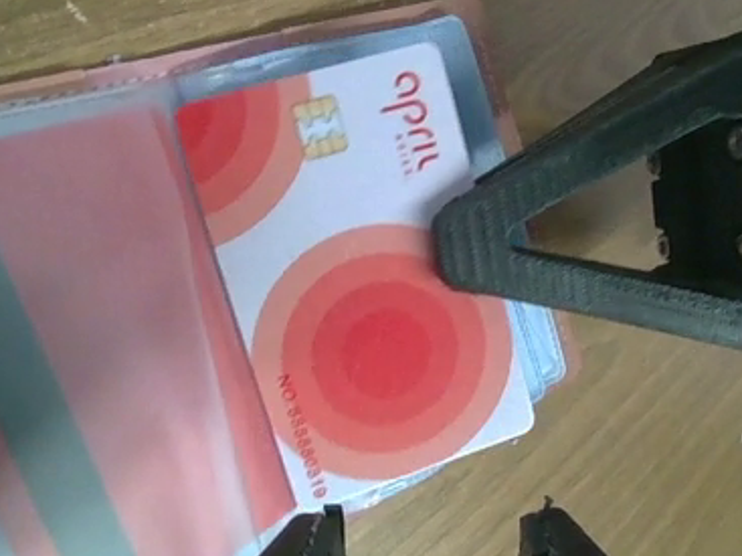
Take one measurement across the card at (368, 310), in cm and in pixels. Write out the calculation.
True size ≈ 8.2 cm
Edge pixels: (304, 75), (412, 471)
Size in the image = √((412 − 304)² + (471 − 75)²) = 410 px
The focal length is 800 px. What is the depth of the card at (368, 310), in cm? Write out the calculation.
Distance from the camera = focal length × true size ÷ size in the image = 800 × 8.2 ÷ 410 = 16.0 cm
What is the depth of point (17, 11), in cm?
14.1
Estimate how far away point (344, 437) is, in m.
0.160
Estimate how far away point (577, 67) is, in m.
0.234
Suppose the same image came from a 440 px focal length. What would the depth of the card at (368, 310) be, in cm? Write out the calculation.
Distance from the camera = focal length × true size ÷ size in the image = 440 × 8.2 ÷ 410 = 8.8 cm
